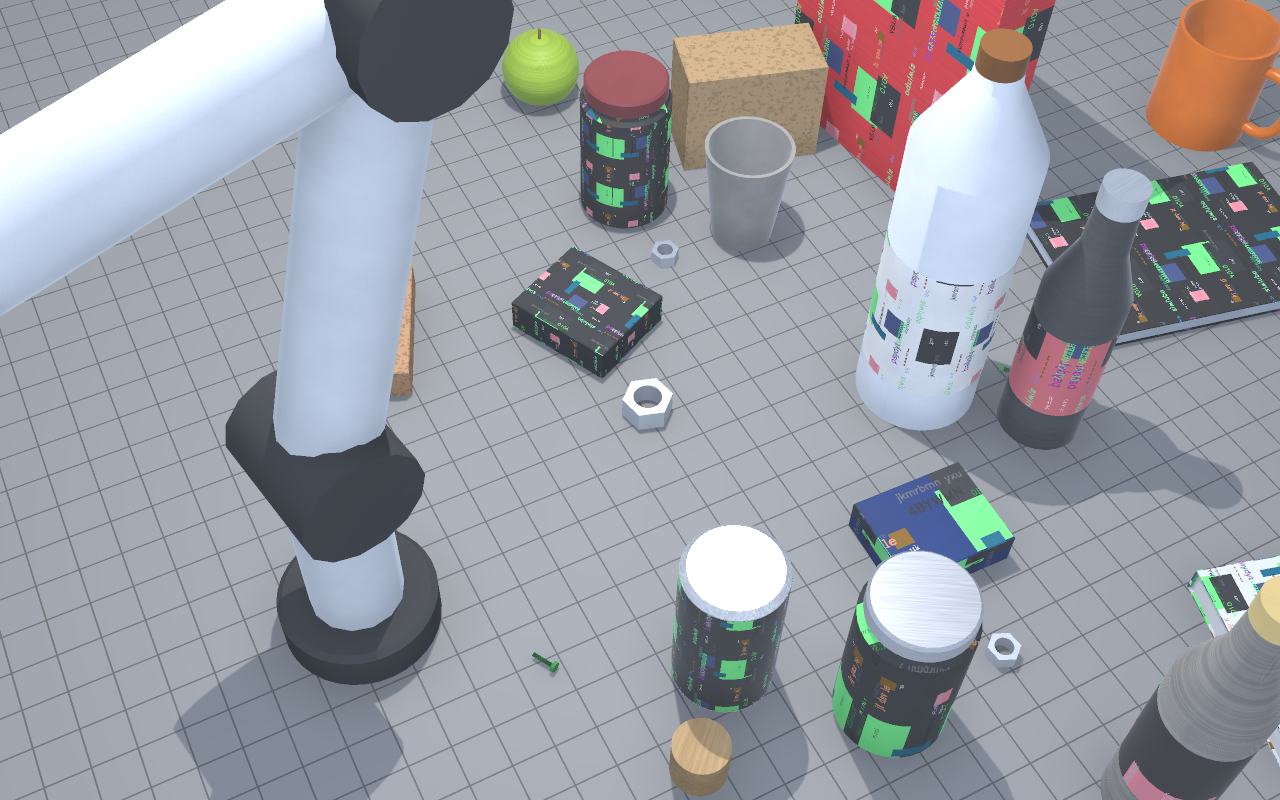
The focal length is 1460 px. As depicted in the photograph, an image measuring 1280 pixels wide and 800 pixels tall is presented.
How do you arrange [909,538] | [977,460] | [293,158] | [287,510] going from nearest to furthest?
[287,510] → [909,538] → [977,460] → [293,158]

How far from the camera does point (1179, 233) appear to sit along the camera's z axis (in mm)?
1172

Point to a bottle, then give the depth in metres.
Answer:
(953, 240), 0.909 metres

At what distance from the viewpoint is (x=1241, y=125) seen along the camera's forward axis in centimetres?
123.8

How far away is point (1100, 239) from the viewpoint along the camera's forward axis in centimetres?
90.8

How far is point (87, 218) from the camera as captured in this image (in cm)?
57.9

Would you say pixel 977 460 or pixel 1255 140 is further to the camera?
pixel 1255 140

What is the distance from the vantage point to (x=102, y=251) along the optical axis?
0.604m

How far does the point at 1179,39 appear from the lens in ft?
3.961

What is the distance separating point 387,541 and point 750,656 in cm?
22.5

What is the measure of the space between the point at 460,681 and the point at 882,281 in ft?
1.262

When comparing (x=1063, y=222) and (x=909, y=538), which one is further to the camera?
(x=1063, y=222)

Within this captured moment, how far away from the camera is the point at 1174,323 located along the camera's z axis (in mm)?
1112

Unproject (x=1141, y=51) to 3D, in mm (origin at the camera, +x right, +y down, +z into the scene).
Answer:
(459, -319, 1337)

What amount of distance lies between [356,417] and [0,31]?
781mm

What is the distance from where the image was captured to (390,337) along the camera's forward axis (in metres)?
0.739

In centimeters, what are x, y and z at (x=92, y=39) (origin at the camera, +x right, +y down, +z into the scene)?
(-49.2, -32.4, 131.2)

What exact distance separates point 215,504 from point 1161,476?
0.665m

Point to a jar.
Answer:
(625, 139)
